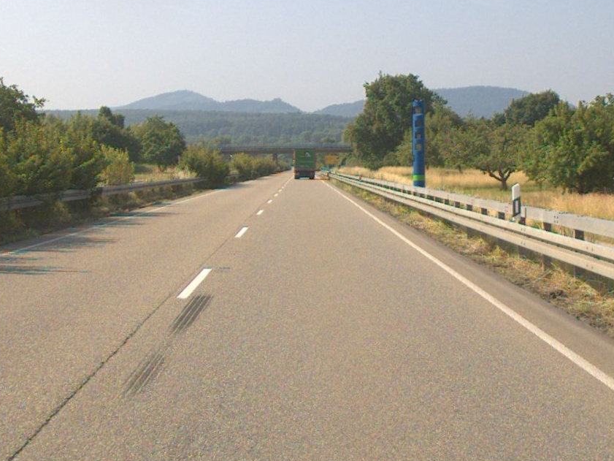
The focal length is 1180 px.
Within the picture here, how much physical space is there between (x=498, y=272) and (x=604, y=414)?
10.8 meters

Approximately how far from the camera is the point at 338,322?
11.7 m

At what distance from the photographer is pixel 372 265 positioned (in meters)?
18.7

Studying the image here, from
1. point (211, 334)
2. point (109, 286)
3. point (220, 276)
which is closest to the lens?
point (211, 334)

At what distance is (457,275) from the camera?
17.1m

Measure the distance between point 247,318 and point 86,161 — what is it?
25.8 meters

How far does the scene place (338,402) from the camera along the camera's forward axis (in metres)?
7.78

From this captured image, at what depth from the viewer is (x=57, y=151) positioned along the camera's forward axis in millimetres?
30999

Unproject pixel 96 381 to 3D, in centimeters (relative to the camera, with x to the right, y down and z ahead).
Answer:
(-149, 102, 849)

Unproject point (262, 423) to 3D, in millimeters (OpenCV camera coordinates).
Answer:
(-266, 1100, 7166)

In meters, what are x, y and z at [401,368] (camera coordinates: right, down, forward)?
(0.73, 1.01, 9.12)

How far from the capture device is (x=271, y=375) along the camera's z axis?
8.72 metres

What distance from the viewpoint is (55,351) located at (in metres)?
9.82

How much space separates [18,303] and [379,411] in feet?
21.9

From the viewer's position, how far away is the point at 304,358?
9.54 metres

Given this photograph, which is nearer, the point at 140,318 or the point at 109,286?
the point at 140,318

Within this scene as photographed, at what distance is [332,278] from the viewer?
16453 mm

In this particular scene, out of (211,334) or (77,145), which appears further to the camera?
(77,145)

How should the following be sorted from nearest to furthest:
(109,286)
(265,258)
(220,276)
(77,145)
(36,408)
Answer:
(36,408) → (109,286) → (220,276) → (265,258) → (77,145)

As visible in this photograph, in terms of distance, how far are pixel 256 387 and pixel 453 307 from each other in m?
5.18

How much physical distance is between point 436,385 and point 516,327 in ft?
11.0

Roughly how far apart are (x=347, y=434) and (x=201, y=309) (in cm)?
599
